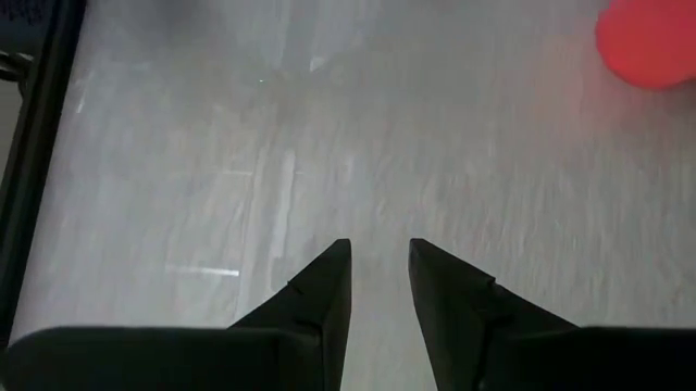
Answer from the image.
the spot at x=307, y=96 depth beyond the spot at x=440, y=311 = 25.7 cm
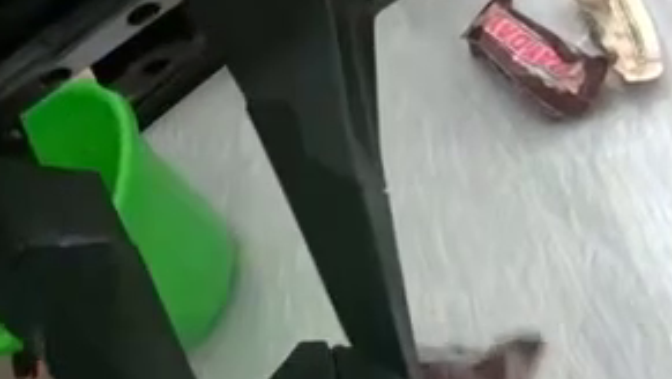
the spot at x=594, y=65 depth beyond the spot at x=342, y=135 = 28.2 cm
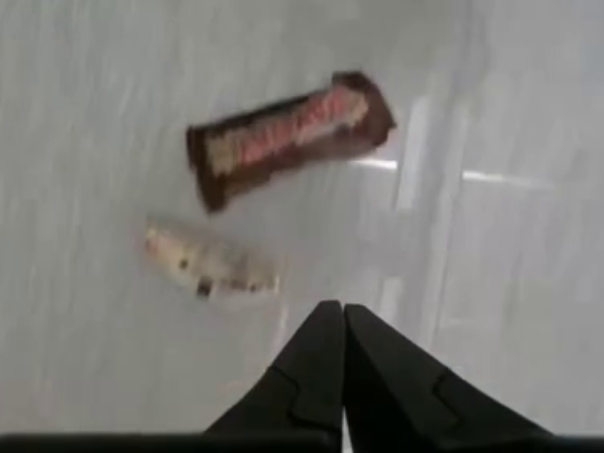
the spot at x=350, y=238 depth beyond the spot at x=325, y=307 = 16.3 cm
